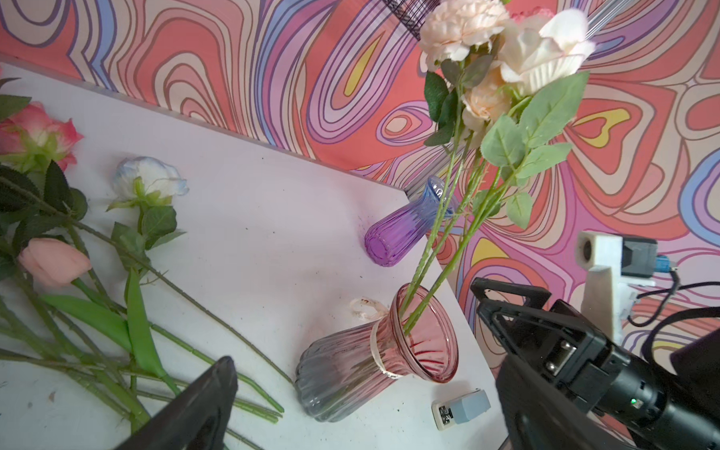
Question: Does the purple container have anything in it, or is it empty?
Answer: It looks empty

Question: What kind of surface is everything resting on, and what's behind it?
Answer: Things are on a plain white tabletop, with a colourful swirly patterned backdrop behind it.

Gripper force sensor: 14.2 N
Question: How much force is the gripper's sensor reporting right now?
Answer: The gripper force sensor reads 14.2 N.

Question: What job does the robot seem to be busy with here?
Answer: Arranging flowers in a vase

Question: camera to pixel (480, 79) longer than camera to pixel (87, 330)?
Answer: no

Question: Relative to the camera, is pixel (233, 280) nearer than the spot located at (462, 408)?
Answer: yes

